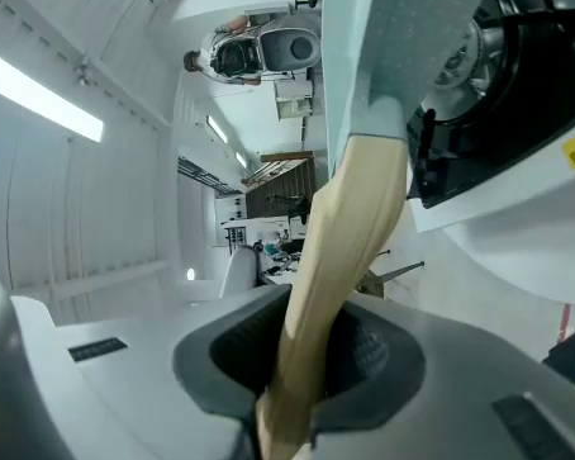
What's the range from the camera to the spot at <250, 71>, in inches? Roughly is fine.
Roughly 45 inches.
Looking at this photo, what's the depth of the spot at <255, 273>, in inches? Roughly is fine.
7 inches, roughly.
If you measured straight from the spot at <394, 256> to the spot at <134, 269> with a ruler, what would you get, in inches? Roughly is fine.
About 104 inches, straight-line.
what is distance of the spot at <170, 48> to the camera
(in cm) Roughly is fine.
It's about 192 centimetres away.
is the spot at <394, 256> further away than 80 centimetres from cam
Yes.
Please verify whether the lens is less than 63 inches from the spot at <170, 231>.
No.
